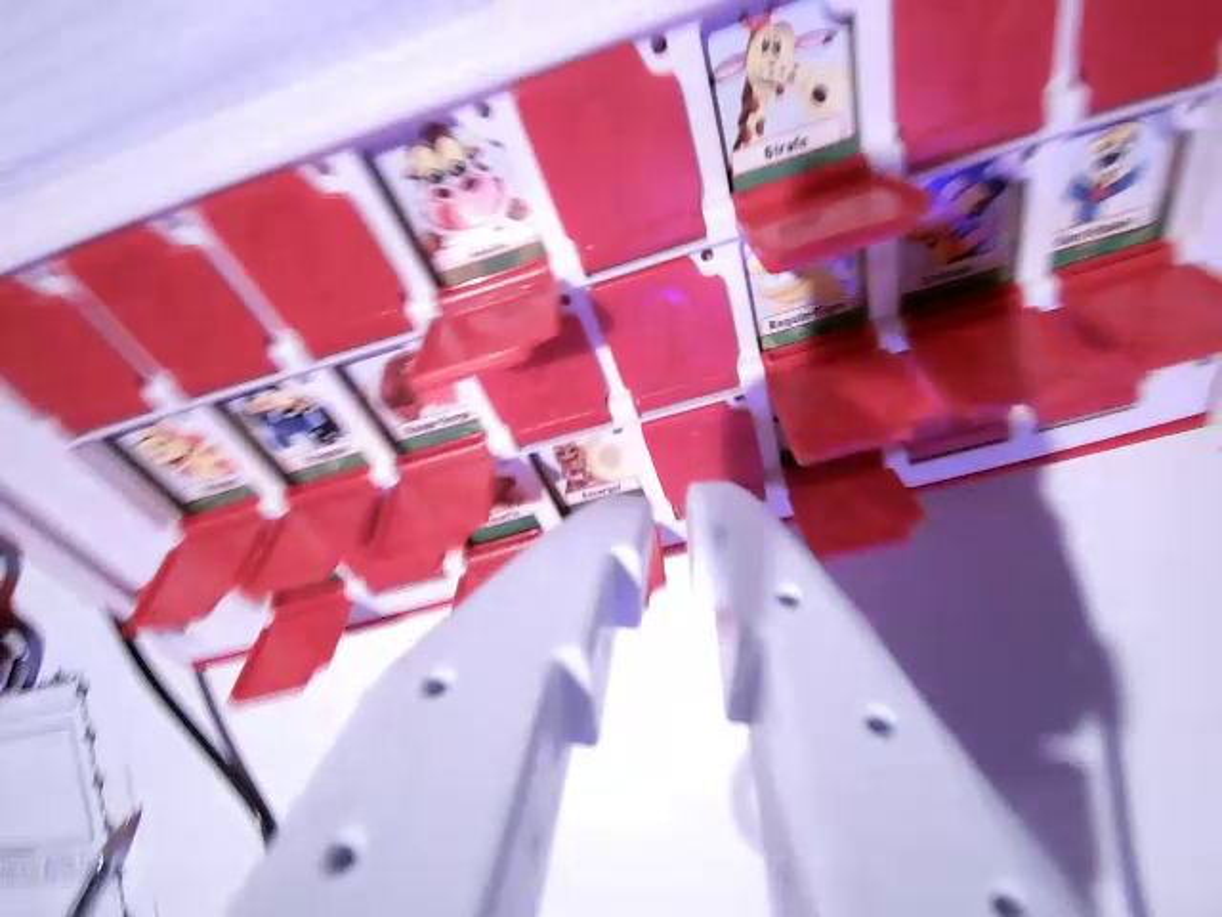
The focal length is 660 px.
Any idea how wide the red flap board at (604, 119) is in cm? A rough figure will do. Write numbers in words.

Three centimetres

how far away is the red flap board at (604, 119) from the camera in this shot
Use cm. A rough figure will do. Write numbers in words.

Twelve centimetres

